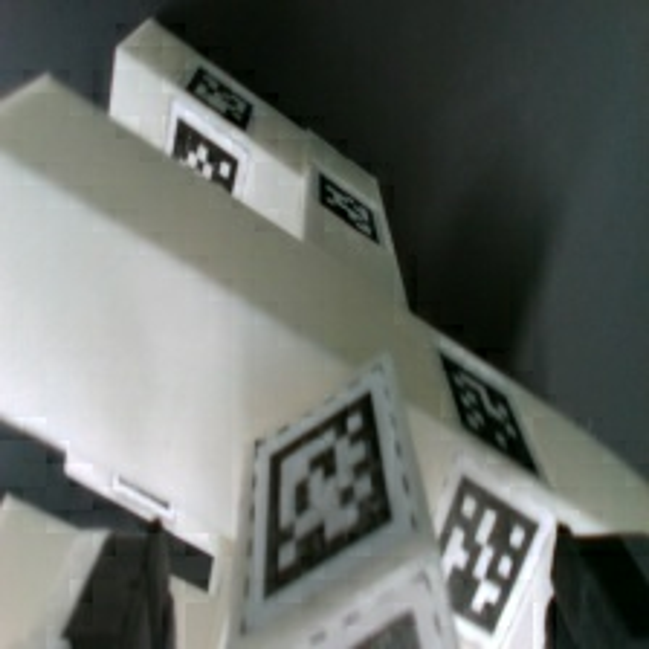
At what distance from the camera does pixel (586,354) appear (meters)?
~0.205 m
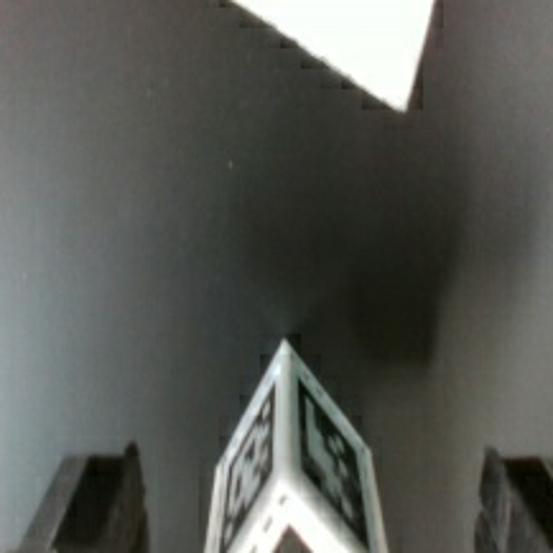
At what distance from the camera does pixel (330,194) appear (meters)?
~0.095 m
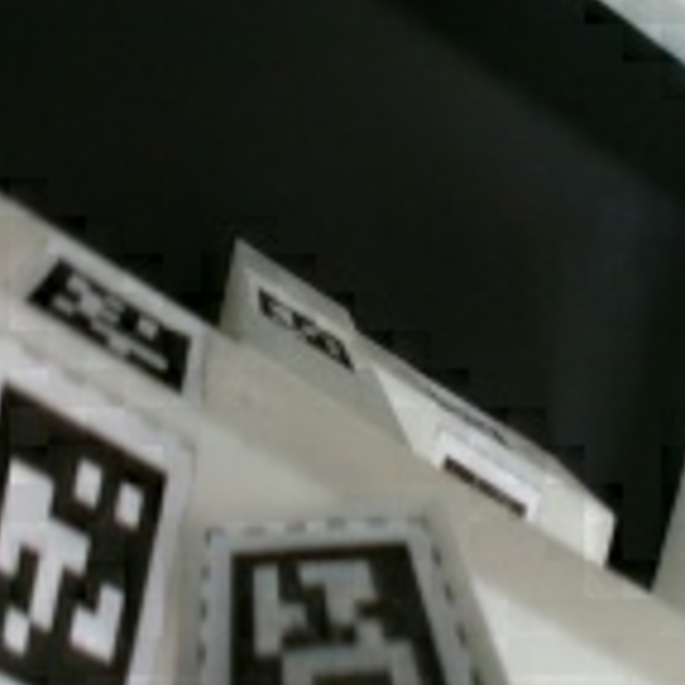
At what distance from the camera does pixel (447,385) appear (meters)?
~0.195 m
